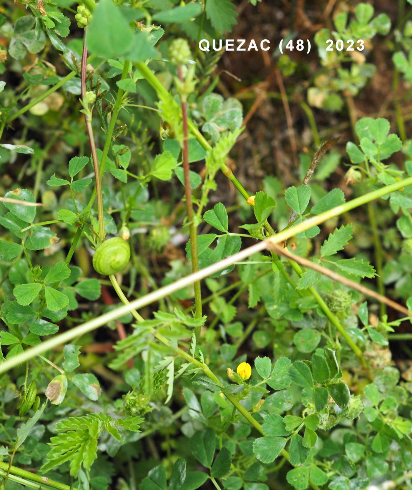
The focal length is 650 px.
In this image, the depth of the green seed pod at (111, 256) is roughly 0.22 m.
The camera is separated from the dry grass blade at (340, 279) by 0.21 m.
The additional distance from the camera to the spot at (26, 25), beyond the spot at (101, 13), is 0.11 m.
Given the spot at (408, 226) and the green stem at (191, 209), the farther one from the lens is the spot at (408, 226).
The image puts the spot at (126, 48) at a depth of 0.18 m.
